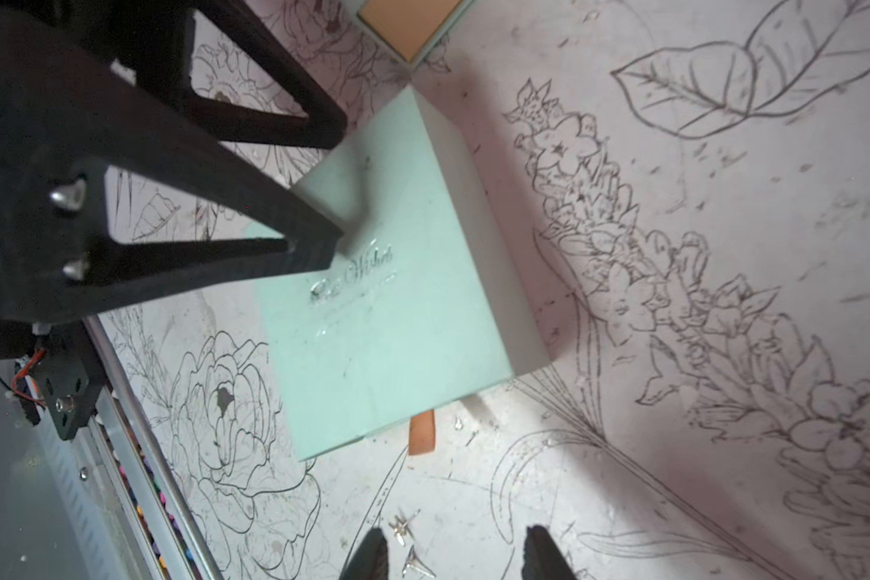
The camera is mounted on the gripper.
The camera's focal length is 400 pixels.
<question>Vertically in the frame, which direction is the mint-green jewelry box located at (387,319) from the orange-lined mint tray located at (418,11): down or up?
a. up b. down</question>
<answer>b. down</answer>
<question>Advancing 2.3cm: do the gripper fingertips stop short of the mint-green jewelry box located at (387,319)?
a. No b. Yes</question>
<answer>b. Yes</answer>
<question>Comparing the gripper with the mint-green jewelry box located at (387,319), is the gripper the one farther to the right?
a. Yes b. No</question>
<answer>a. Yes</answer>
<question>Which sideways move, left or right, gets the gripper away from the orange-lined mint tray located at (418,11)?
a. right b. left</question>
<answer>a. right</answer>
